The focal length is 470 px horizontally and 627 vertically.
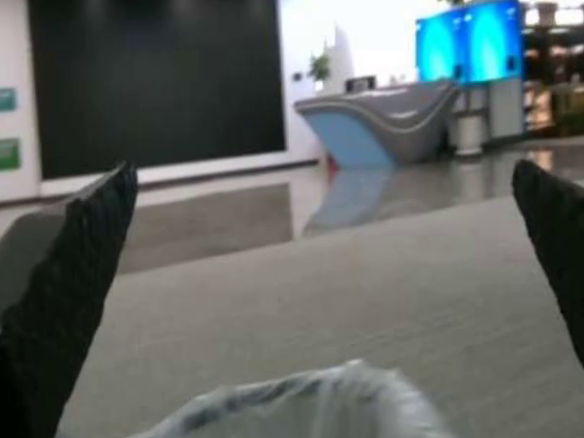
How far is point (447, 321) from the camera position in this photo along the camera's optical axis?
1.482 m

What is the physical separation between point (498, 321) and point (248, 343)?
79.4 cm

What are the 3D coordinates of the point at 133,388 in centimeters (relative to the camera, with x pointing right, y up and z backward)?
(-46.4, -36.8, -135.4)

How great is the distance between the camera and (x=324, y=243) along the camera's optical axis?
8.350ft

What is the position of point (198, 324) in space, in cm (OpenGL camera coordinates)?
(-35.7, -29.7, -175.2)

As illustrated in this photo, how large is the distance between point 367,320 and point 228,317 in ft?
1.752

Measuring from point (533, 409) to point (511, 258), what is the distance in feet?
3.308

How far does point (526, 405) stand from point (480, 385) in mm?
115

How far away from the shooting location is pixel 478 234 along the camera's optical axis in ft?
7.663

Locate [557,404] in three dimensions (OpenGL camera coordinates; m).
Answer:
(0.578, -0.304, -1.022)

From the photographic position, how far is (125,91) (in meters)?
5.577

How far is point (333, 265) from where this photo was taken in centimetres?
223.4

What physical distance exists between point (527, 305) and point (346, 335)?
0.587 metres

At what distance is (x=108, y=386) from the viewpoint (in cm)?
136.7

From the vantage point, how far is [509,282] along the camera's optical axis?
1.682 m

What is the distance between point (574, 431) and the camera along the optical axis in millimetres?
935

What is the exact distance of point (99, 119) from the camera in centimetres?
549.2
